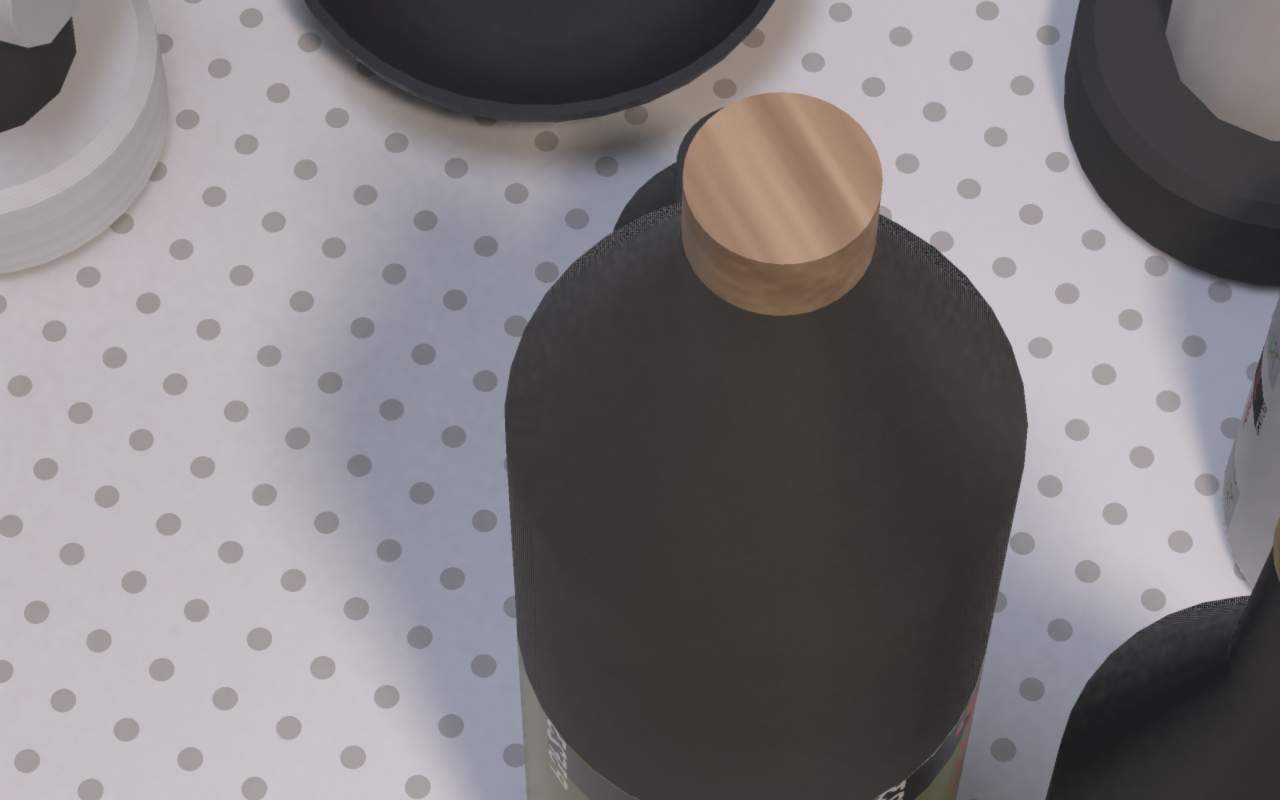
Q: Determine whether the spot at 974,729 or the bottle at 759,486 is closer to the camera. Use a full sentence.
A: Between the spot at 974,729 and the bottle at 759,486, the one closer to the camera is the bottle at 759,486.
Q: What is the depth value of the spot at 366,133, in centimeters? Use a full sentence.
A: From the viewpoint of this photo, the spot at 366,133 is 94.5 cm away.
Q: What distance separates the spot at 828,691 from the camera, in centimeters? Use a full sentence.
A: The spot at 828,691 sits 64.5 cm from the camera.
